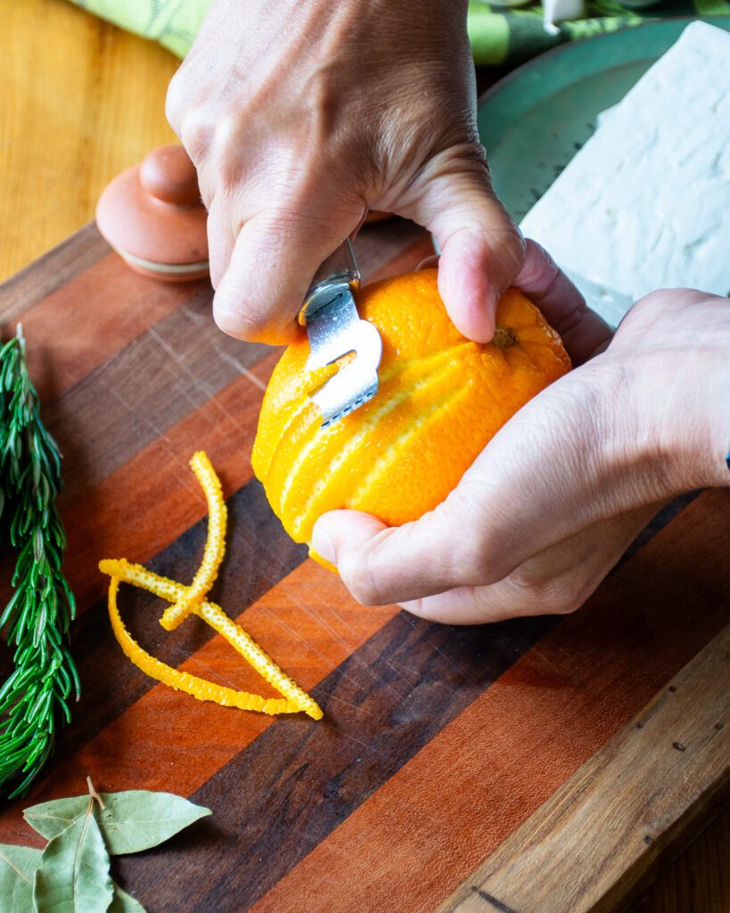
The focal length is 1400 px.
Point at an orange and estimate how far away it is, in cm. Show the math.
Pixel: (402, 412)
Opposite edges: (266, 491), (542, 318)
Apparent size = √((542 − 266)² + (491 − 318)²) = 326 px
Physical size ≈ 8.1 cm
Distance from the camera = focal length × physical size ÷ apparent size = 1400 × 8.1 ÷ 326 = 34.8 cm
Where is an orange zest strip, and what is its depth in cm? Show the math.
Pixel: (221, 629)
Opposite edges: (101, 570), (321, 718)
Apparent size = √((321 − 101)² + (718 − 570)²) = 265 px
Physical size ≈ 7.5 cm
Distance from the camera = focal length × physical size ÷ apparent size = 1400 × 7.5 ÷ 265 = 39.6 cm
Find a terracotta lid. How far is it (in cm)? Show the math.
Pixel: (157, 217)
Opposite edges: (146, 155), (174, 281)
Apparent size = √((174 − 146)² + (281 − 155)²) = 129 px
Physical size ≈ 4.2 cm
Distance from the camera = focal length × physical size ÷ apparent size = 1400 × 4.2 ÷ 129 = 45.6 cm
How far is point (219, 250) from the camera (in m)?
0.371
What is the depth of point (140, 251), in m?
0.448
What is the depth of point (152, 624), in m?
0.402
